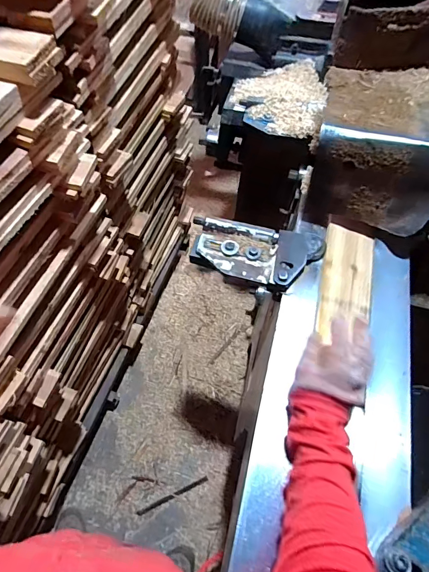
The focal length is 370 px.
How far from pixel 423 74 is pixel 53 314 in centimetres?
82.9

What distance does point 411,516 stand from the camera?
471 millimetres

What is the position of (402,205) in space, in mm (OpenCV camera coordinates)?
(315, -136, 669)

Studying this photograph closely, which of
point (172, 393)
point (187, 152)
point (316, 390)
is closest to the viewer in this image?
point (316, 390)

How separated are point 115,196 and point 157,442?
83.8 centimetres

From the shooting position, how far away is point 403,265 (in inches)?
26.99

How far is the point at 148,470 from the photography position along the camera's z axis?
1.22m

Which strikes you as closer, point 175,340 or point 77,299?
point 77,299

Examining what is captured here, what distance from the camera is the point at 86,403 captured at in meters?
1.15

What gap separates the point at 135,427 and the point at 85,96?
1.05m

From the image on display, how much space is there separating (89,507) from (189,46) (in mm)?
2211

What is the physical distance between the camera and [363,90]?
2.207 feet

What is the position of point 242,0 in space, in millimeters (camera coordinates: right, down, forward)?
(63, -703, 934)

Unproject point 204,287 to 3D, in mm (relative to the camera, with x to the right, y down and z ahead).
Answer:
(-48, 7, 1565)

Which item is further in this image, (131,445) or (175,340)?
(175,340)

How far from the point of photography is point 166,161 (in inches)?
45.78

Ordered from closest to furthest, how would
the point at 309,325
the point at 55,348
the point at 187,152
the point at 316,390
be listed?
the point at 316,390, the point at 309,325, the point at 55,348, the point at 187,152

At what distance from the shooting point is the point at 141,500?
1.18 meters

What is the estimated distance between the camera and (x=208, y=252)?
27.26 inches

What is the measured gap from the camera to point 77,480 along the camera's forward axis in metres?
1.18

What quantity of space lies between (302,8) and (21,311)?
957mm

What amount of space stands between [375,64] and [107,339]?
948mm

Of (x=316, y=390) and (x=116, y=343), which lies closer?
(x=316, y=390)
